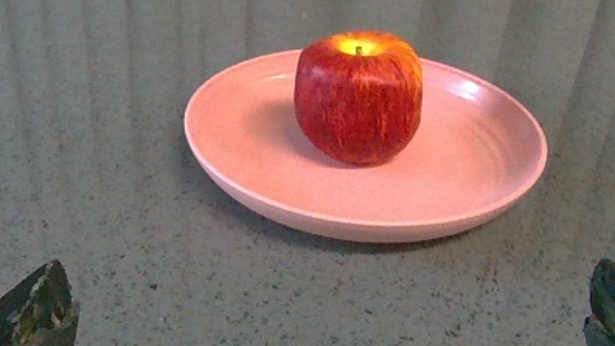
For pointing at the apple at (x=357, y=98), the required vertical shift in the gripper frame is down.
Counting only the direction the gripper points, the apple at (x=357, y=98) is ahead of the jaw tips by 0.200 m.
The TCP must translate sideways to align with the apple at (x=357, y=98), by 0.038 m to the right.
